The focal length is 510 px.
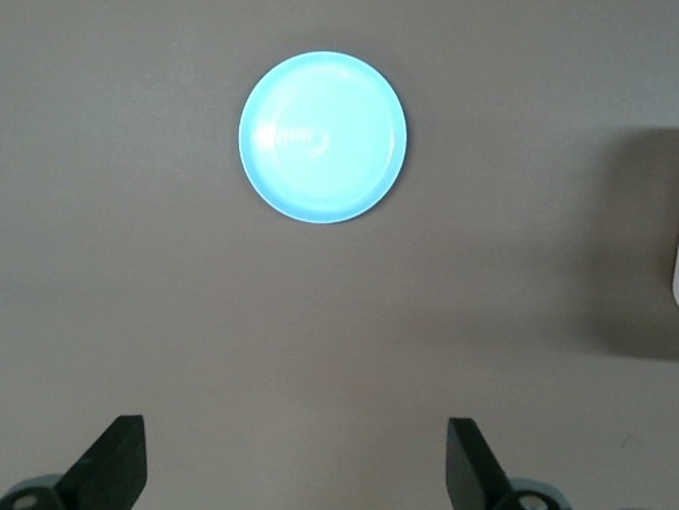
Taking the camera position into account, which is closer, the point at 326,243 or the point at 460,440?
the point at 460,440

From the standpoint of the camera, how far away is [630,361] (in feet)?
1.956

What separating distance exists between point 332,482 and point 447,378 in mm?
198

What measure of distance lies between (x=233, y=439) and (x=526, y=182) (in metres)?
0.470

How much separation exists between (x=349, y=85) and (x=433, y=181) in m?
0.142

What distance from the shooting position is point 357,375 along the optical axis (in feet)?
2.036

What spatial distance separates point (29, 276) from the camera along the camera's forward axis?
2.069ft

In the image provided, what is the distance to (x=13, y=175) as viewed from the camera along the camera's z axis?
0.612 m

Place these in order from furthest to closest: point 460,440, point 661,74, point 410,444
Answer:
point 410,444 → point 661,74 → point 460,440

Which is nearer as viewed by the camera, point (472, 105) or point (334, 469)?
point (472, 105)

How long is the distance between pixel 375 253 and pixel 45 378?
0.455m

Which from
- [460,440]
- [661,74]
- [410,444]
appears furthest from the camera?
[410,444]

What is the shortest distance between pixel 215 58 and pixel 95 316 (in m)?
0.347

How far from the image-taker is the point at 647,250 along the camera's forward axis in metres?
0.576

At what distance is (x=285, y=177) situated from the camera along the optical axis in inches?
23.01

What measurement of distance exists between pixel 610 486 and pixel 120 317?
0.632 metres

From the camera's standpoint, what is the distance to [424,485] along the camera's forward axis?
636 mm

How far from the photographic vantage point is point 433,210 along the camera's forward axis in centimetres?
58.6

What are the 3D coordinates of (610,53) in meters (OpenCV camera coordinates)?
(0.290, -0.216, 0.549)

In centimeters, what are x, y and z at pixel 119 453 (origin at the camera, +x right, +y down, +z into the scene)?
(-5.7, 5.2, 13.1)

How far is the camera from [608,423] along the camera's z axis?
1.997 feet

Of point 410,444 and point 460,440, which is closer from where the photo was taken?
point 460,440

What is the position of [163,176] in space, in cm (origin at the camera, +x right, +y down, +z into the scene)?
(-20.9, -9.3, 60.1)
